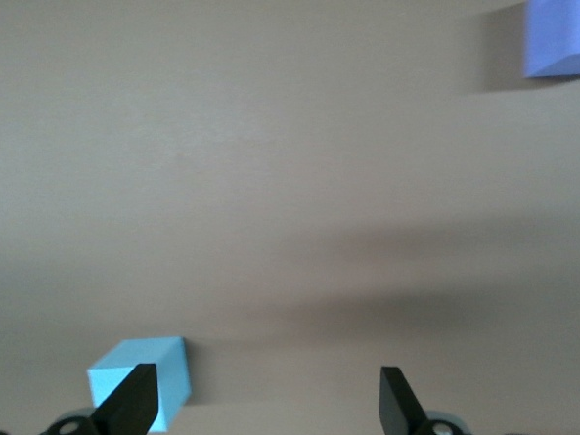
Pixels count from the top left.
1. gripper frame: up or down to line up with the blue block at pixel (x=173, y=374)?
down
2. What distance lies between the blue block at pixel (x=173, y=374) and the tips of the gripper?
0.220 m
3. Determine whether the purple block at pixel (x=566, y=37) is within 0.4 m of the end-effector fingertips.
yes
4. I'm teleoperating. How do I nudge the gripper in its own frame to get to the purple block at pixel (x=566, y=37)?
right: 0.197 m, then up: 0.184 m, then forward: 0.115 m
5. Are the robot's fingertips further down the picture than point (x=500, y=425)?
no
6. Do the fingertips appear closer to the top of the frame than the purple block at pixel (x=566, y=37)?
no
